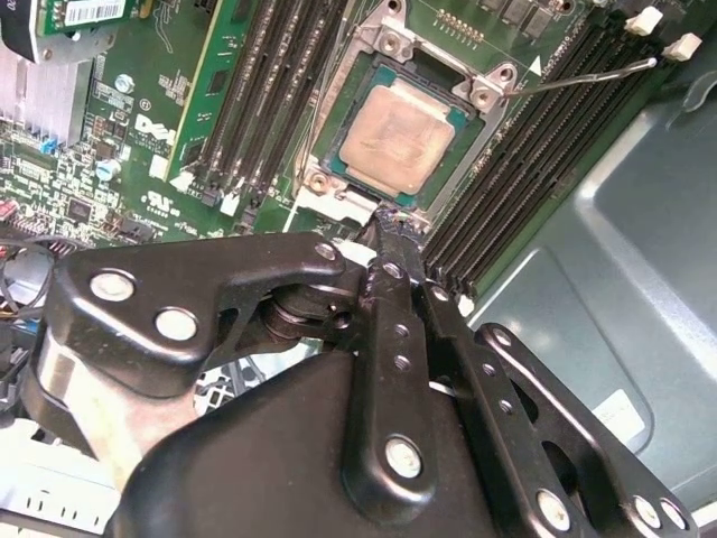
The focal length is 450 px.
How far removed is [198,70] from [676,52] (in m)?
0.18

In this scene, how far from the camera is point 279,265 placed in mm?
98

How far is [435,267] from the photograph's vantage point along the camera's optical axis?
0.24m

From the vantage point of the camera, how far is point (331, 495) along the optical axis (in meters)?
0.06

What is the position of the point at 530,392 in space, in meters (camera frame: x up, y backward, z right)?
(-0.030, -0.104, 0.041)

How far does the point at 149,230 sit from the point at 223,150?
0.07 meters

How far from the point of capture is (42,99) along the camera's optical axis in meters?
0.19

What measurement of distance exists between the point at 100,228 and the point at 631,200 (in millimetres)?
264

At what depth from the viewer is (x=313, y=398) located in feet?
0.24

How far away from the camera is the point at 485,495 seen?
0.07 m

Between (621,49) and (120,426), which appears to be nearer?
(120,426)

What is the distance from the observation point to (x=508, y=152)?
0.684ft

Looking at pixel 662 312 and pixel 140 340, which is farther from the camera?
pixel 662 312

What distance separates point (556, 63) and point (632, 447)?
0.501ft

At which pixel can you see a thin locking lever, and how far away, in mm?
(586,77), 185 mm

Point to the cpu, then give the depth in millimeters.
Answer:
[398,137], 200 millimeters

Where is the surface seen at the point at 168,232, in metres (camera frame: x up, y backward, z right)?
(0.019, -0.243, -0.103)

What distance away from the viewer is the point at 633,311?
162 mm
